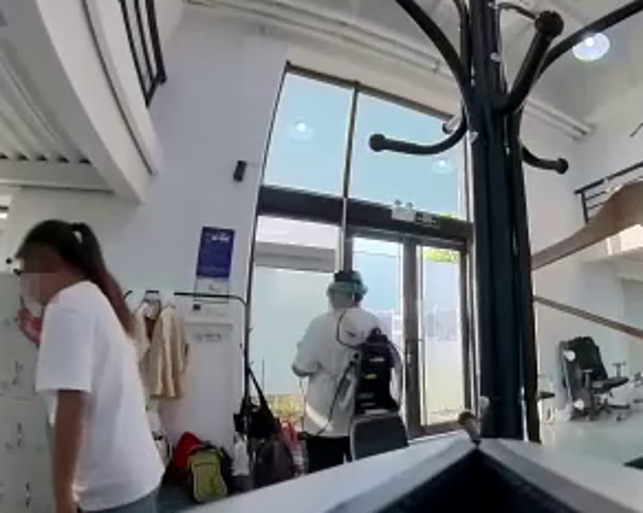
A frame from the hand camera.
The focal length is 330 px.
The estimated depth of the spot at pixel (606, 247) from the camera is 365 cm.
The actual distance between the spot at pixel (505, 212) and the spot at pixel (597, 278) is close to 578 cm.
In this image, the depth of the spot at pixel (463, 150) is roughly 458 cm.
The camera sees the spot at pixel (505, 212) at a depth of 28 cm.
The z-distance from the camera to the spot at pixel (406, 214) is 406 cm.
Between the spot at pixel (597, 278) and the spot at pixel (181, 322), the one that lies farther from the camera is the spot at pixel (597, 278).
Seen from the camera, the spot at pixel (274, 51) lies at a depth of 406 cm.
